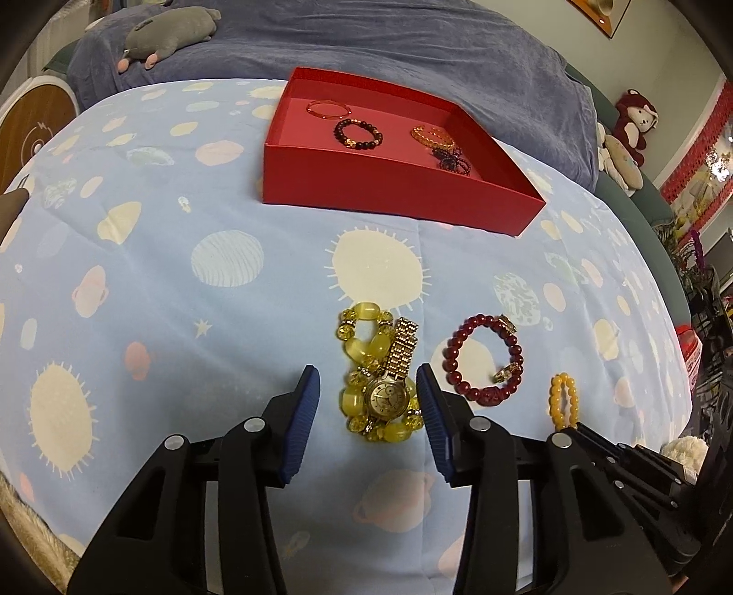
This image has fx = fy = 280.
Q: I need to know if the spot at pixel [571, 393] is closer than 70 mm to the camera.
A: no
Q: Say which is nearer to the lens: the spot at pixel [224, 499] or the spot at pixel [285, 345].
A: the spot at pixel [224, 499]
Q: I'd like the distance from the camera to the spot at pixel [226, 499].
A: ~46 mm
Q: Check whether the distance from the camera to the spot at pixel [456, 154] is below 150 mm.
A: no
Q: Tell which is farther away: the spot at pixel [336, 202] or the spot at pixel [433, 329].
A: the spot at pixel [336, 202]
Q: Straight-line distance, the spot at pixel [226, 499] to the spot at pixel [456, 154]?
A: ~353 mm
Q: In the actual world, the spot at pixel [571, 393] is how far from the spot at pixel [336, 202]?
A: ~231 mm
